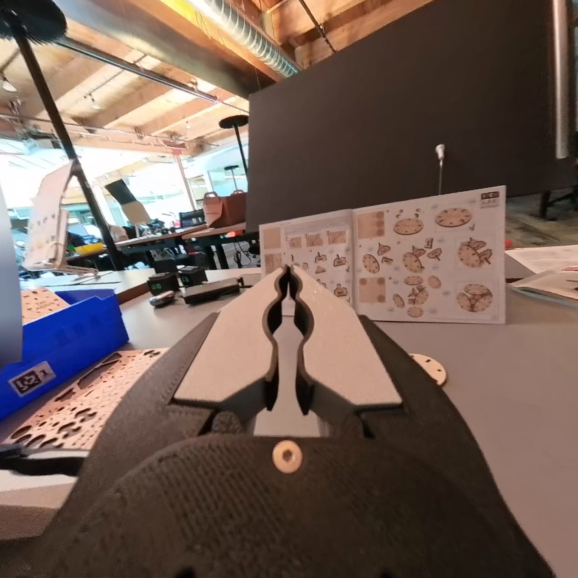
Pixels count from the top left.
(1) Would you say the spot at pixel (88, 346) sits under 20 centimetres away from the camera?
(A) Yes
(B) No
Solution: B
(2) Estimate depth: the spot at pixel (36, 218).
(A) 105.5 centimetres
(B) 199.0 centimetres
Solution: A
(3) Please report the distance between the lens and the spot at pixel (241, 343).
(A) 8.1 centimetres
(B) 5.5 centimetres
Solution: A
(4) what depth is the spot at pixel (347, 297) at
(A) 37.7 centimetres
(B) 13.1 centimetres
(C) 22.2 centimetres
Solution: A
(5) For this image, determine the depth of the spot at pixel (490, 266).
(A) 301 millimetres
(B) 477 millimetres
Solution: A
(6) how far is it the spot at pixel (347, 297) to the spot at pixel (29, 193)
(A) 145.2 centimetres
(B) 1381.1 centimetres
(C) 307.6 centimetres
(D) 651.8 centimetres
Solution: D
